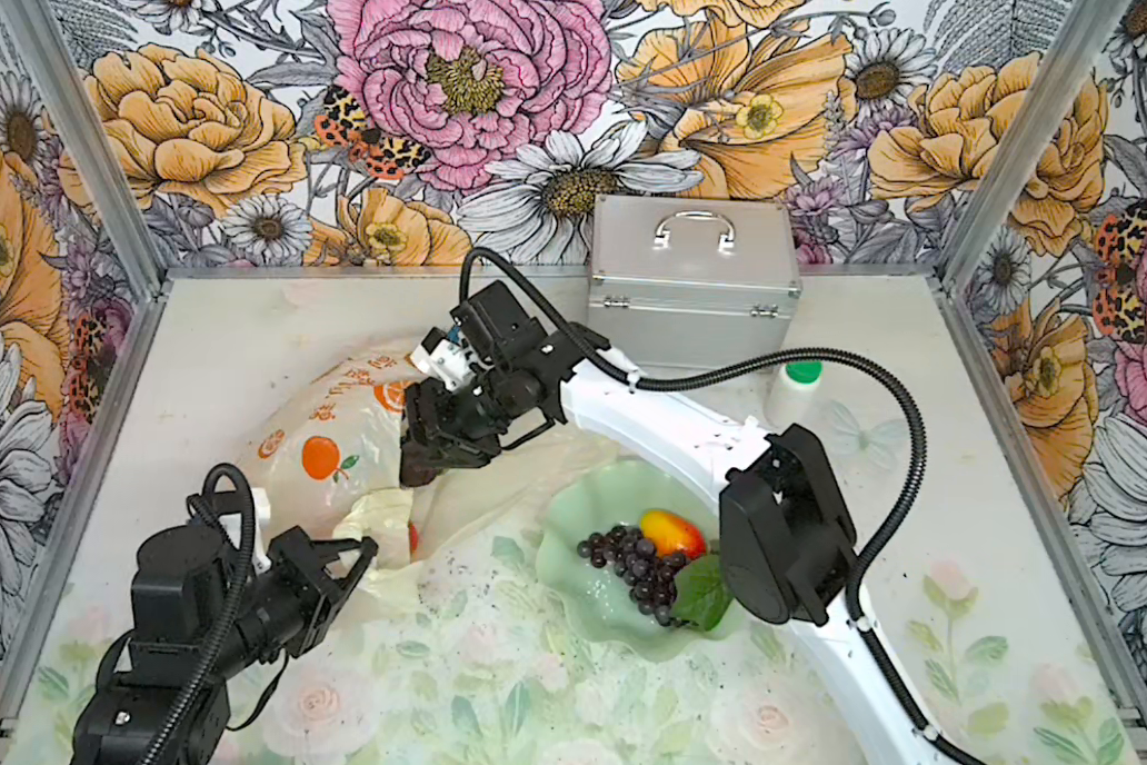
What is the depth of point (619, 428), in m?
0.70
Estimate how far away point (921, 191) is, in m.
1.19
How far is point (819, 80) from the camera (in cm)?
105.5
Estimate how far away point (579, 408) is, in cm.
72.2
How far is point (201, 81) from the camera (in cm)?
105.2
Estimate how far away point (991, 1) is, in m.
0.98
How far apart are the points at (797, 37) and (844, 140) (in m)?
0.17
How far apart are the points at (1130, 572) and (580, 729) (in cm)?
63.4
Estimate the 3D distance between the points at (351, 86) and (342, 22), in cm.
8.1
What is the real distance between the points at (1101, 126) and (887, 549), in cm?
69.7
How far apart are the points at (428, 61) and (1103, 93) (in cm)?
79.2
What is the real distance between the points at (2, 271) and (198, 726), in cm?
62.4
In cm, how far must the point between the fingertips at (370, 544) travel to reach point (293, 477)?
11.5
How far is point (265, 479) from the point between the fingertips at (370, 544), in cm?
13.6
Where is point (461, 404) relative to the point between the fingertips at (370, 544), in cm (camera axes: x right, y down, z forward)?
7.8, -12.3, 7.4
